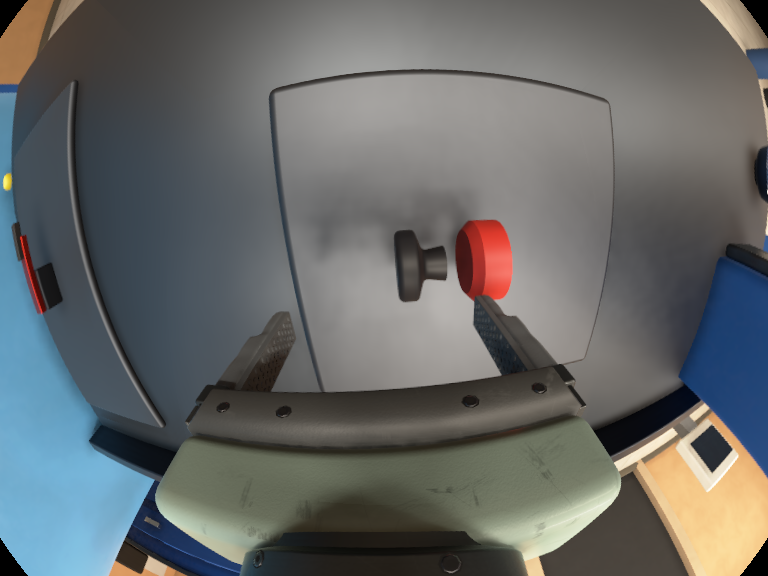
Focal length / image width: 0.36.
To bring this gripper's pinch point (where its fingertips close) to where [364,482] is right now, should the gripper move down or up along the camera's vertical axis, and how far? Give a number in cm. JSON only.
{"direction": "down", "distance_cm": 2.1}

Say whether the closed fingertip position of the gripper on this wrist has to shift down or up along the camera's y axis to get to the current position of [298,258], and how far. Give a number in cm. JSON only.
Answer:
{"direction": "up", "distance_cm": 4.3}

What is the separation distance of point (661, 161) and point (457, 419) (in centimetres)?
39.7

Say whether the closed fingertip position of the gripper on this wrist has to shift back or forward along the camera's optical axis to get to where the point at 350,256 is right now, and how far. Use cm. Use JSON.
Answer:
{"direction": "forward", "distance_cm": 5.6}

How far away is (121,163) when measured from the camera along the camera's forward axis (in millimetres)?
189

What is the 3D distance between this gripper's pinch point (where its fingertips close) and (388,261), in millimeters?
70

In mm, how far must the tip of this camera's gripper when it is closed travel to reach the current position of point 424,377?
131

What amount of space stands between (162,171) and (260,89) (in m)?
0.13

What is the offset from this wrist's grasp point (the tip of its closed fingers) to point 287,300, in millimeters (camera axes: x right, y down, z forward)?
(-91, -7, 89)

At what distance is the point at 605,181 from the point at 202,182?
0.38 metres

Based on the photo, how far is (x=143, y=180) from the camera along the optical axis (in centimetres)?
20.0

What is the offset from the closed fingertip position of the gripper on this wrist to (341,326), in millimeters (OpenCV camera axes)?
(-37, 16, 79)

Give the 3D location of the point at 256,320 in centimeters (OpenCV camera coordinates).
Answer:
(-13.0, 3.3, 26.0)

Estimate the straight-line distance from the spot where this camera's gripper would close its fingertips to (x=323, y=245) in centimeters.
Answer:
8.8

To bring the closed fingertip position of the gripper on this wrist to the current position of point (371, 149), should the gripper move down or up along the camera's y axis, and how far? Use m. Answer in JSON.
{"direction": "up", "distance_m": 0.121}

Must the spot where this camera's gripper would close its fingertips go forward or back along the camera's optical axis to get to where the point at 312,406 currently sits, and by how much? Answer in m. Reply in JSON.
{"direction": "back", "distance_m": 0.094}

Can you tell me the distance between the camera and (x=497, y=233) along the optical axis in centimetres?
15.8

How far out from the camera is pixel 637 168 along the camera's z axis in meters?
0.20

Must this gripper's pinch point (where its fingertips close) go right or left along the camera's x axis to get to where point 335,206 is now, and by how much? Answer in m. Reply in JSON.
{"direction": "left", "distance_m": 0.036}

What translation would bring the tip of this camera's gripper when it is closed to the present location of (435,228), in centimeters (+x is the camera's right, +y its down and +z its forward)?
(4.1, -6.5, 4.8)
